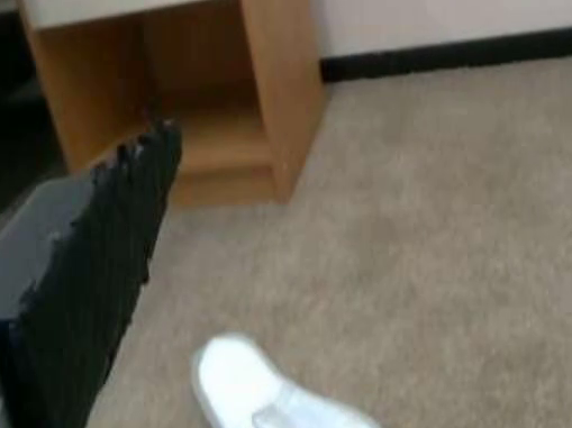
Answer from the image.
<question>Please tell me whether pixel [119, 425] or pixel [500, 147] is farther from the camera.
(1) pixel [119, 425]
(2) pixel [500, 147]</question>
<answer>2</answer>
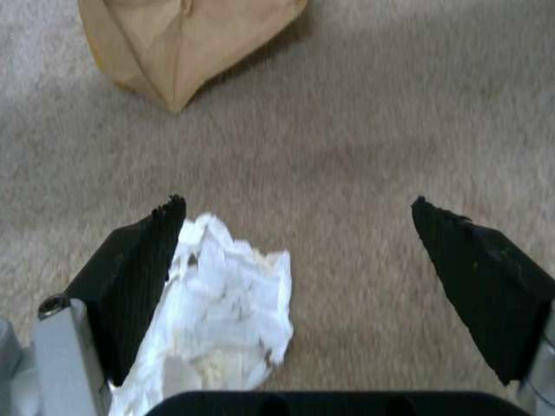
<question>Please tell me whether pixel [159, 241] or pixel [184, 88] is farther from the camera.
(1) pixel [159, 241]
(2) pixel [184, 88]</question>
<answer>2</answer>
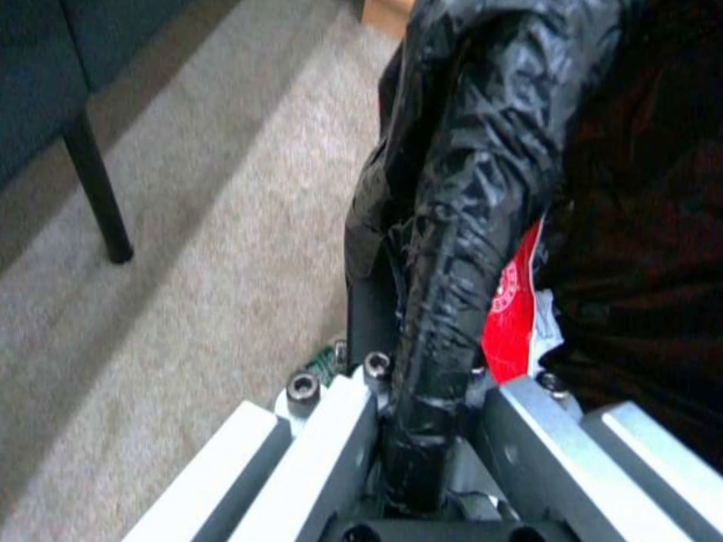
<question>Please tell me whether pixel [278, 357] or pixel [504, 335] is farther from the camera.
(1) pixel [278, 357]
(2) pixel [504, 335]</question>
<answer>1</answer>
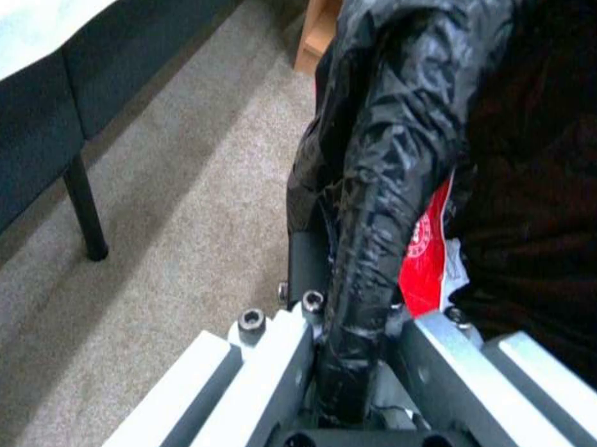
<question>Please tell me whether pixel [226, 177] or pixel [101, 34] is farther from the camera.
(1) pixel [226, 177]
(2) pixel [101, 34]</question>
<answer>1</answer>
